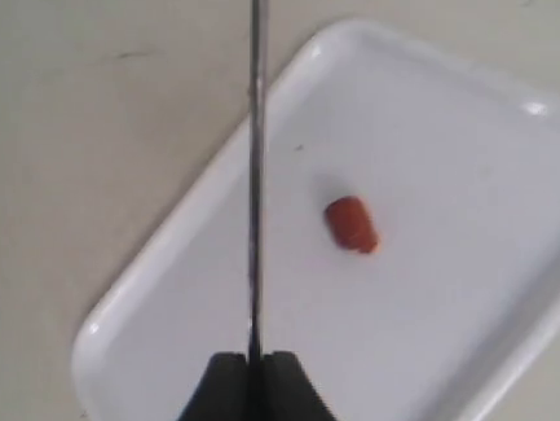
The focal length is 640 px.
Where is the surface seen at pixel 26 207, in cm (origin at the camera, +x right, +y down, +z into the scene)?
(-18.3, -0.2, 45.2)

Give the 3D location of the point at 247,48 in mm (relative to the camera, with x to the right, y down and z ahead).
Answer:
(-20, -98, 387)

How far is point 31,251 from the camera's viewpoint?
427mm

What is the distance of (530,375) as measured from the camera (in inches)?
8.91

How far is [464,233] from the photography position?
260 millimetres

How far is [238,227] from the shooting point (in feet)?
1.074

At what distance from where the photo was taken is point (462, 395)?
0.232 meters

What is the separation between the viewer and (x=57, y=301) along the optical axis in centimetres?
38.9

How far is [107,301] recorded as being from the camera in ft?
1.150

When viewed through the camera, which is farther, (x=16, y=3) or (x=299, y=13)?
(x=16, y=3)

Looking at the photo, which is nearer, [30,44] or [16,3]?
[30,44]

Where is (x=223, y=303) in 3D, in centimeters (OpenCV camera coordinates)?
(-2.8, 4.6, 31.2)

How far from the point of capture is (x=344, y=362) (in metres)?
0.264

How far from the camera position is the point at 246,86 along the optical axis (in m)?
0.373

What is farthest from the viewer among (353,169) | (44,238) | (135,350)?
(44,238)

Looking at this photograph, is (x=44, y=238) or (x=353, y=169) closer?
(x=353, y=169)

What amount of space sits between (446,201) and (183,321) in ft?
0.469

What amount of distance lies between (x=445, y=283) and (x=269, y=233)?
0.093 m

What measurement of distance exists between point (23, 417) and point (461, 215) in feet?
0.888

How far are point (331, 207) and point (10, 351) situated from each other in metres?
0.243

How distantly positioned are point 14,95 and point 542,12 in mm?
418

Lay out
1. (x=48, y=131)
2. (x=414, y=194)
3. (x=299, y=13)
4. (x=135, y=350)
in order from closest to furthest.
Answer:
(x=414, y=194)
(x=135, y=350)
(x=299, y=13)
(x=48, y=131)

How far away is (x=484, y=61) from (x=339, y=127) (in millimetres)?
72
